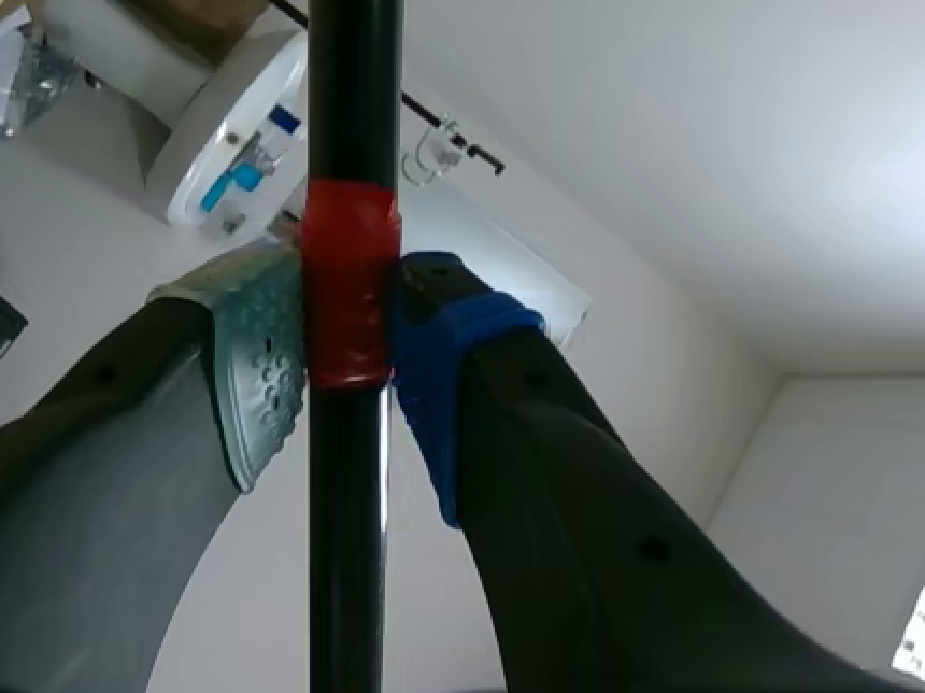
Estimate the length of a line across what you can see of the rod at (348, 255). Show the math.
Physical size ≈ 1.3 cm
Opposite edges: (303, 255), (396, 256)
Apparent size = √((396 - 303)² + (256 - 255)²) = 93 px
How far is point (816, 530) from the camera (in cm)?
229.8
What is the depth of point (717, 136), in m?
1.964
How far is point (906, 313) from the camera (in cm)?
216.5
